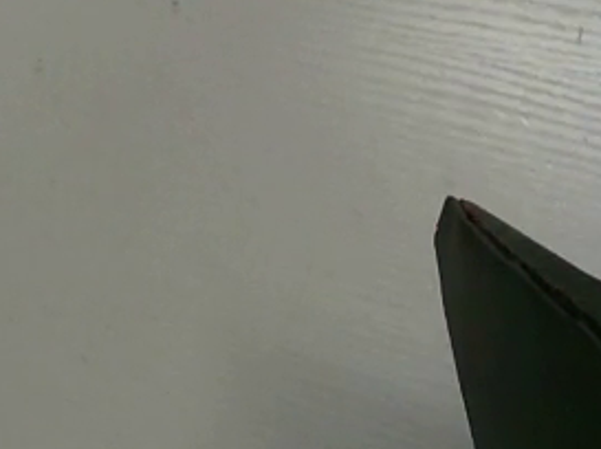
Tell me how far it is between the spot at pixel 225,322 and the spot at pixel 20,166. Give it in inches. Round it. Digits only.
5

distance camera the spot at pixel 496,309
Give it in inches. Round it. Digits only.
5

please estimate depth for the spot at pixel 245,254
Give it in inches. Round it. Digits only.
12

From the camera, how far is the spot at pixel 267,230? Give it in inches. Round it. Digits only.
12

